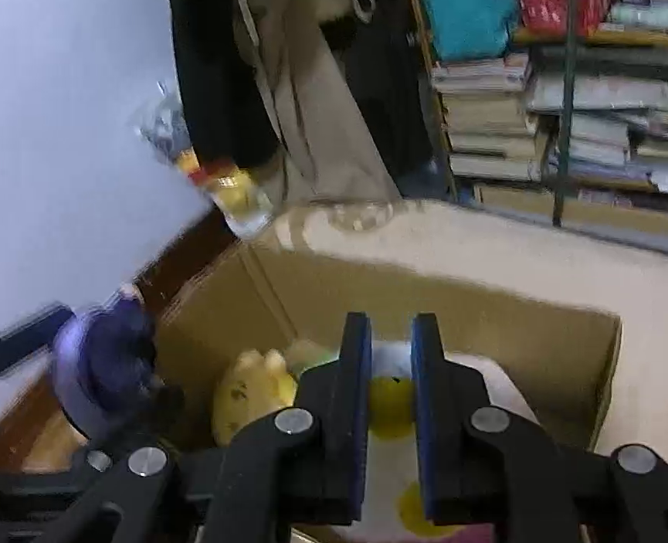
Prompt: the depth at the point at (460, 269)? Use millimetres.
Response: 407 mm.

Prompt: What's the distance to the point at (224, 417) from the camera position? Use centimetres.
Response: 30.3 cm.

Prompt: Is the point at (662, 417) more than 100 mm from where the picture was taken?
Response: Yes.

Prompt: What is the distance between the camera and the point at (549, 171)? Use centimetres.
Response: 92.0 cm.

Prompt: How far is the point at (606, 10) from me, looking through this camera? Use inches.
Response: 26.0 in.

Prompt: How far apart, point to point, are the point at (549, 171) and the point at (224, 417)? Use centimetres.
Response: 86.8 cm.

